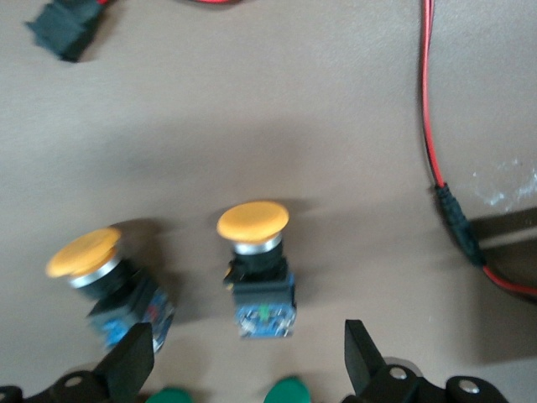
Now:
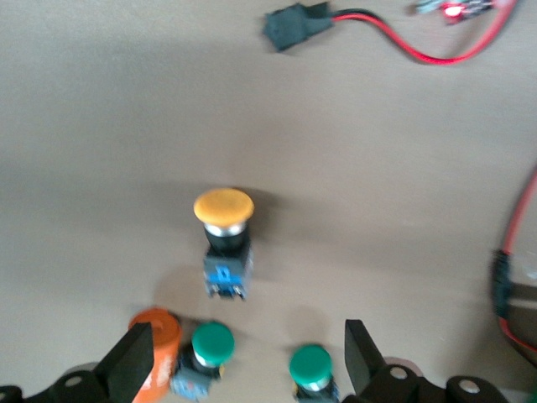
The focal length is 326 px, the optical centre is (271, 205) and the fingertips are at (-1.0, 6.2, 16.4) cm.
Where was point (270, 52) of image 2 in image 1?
[65, 64]
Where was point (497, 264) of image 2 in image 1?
[441, 203]
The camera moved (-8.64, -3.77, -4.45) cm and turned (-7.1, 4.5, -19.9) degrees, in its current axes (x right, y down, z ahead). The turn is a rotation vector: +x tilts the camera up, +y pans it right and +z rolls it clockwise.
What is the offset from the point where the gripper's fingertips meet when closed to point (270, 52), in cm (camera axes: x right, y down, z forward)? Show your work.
Same point in image 1: (65, 64)
Lens distortion: small
Without the rotation = (65, 64) rotated by (7.1, -4.5, 19.9) degrees = (86, -72)
Disparity in x = 86 − 270 = -184 px
Pixels from centre = 86 − 271 = -185 px
Depth = (focal length × move right − pixels from centre × move ahead) ÷ disparity = (326 × (-8.64) − (-185) × (-4.45)) ÷ (-184) = (-2816.64 − 823.25) ÷ (-184) = -3639.89 ÷ (-184) = 19.8 cm
Right of the camera = (x − centre x) × depth ÷ focal length = (270 − 271) × 19.8 ÷ 326 = -0.1 cm
Down from the camera = (y − centre y) × depth ÷ focal length = (52 − 205) × 19.8 ÷ 326 = -9.3 cm
Offset = (right, down, depth) − fingertips = (-0.1, -9.3, 19.8) − (-1.0, 6.2, 16.4) = (0.9, -15.5, 3.4) cm
Between the fingers? no
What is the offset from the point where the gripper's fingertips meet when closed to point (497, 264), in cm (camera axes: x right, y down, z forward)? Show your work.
Same point in image 1: (441, 203)
Lens distortion: small
Without the rotation = (441, 203) rotated by (7.1, -4.5, 19.9) degrees = (408, 216)
Disparity in x = 408 − 497 = -89 px
Pixels from centre = 408 − 271 = 137 px
Depth = (focal length × move right − pixels from centre × move ahead) ÷ disparity = (326 × (-8.64) − 137 × (-4.45)) ÷ (-89) = (-2816.64 − (-609.65)) ÷ (-89) = -2206.99 ÷ (-89) = 24.8 cm
Right of the camera ≈ 17.5 cm
Down from the camera ≈ 4.6 cm
Offset = (right, down, depth) − fingertips = (17.5, 4.6, 24.8) − (-1.0, 6.2, 16.4) = (18.5, -1.6, 8.4) cm
Between the fingers? no
